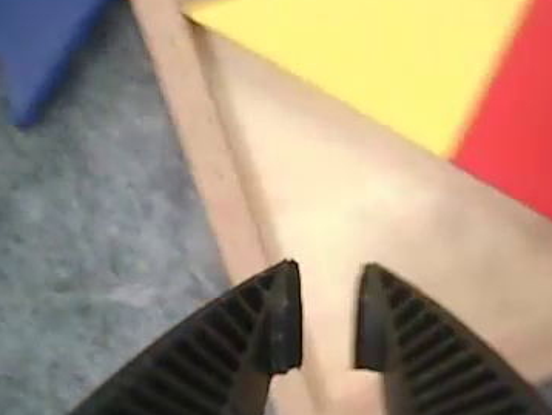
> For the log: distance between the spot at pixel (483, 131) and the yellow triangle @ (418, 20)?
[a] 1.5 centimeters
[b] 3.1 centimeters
[b]
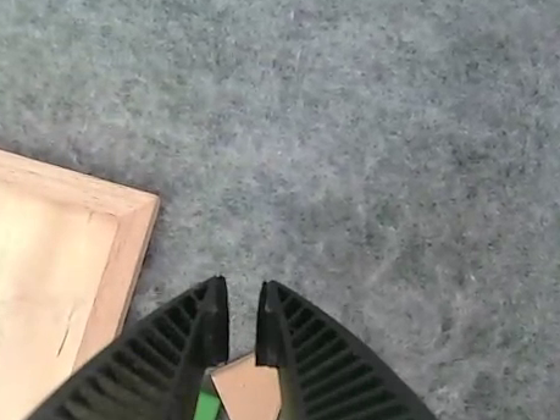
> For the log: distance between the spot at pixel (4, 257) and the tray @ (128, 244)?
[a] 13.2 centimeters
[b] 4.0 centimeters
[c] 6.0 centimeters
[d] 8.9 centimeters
[b]
